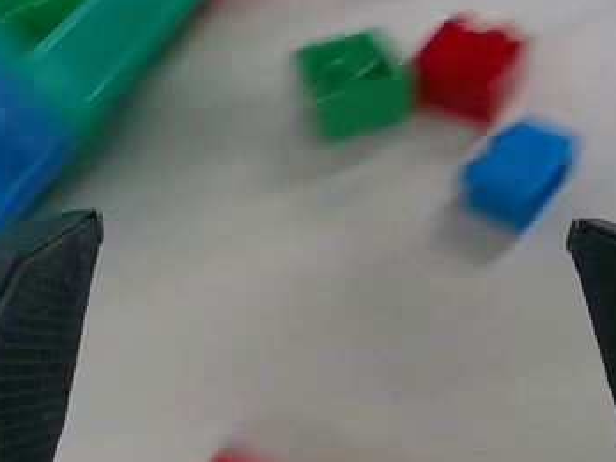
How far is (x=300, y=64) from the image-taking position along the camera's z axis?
24.7cm

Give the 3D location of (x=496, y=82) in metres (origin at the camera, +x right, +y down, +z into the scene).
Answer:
(0.061, -0.048, 0.226)

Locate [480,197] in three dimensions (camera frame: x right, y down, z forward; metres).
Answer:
(0.050, -0.010, 0.206)

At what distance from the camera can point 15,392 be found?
7.0cm

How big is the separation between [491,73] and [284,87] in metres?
0.075

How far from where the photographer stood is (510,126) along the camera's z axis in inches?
8.65

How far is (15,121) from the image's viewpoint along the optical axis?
7.63 inches

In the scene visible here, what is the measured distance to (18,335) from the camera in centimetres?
7.1

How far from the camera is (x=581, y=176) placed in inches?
8.24

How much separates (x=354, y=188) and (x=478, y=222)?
0.129 feet

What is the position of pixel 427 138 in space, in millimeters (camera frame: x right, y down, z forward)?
(39, -31, 232)

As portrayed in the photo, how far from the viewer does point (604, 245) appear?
0.314ft

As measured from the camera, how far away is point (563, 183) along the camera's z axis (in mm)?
209

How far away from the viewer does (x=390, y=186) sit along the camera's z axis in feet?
0.714
